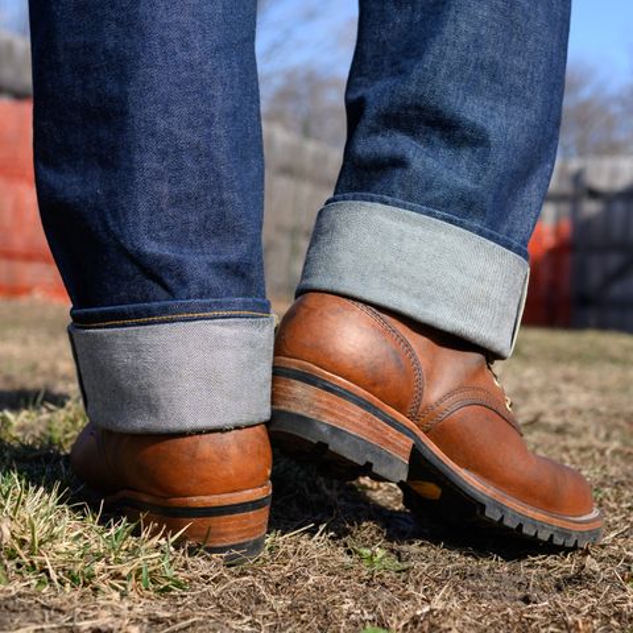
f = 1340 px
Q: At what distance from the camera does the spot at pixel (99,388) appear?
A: Estimated at 1.063m.
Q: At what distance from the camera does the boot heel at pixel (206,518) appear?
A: Estimated at 1.056m.
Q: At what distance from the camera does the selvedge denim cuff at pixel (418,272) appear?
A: Estimated at 1.098m.
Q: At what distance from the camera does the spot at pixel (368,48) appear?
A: Estimated at 1.137m.
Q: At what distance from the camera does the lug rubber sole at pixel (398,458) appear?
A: Estimated at 1.084m.
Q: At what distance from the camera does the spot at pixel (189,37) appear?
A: Estimated at 1.009m.
